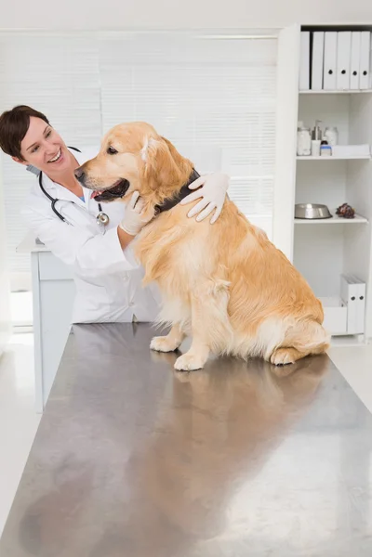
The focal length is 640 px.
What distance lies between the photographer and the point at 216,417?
1316mm

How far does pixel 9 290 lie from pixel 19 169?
82 centimetres

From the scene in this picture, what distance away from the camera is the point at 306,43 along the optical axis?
3.75m

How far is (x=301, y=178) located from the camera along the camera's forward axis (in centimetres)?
433

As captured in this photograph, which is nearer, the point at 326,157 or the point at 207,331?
the point at 207,331

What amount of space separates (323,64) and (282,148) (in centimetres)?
54

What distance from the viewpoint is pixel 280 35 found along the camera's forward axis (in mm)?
3875

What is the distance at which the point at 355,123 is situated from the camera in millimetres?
4133

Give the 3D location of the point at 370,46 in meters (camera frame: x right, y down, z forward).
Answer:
(1.10, -1.38, 3.81)

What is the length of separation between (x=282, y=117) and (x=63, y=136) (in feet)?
4.62

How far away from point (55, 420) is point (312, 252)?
338 centimetres

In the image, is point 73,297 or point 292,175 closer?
point 73,297

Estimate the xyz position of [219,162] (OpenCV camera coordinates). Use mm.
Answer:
(222, -778, 4297)

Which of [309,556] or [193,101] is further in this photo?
[193,101]

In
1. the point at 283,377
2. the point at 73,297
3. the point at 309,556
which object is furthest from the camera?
the point at 73,297

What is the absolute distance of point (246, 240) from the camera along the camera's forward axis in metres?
1.61

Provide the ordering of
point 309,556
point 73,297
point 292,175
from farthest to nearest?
point 292,175, point 73,297, point 309,556

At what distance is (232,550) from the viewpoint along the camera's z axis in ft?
2.95

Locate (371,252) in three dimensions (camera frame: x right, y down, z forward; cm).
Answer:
(115, -16, 397)

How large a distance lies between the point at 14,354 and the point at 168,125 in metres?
1.77

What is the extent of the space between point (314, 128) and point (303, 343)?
2650 mm

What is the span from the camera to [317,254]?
4.46 meters

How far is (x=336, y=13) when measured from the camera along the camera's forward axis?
13.3 feet
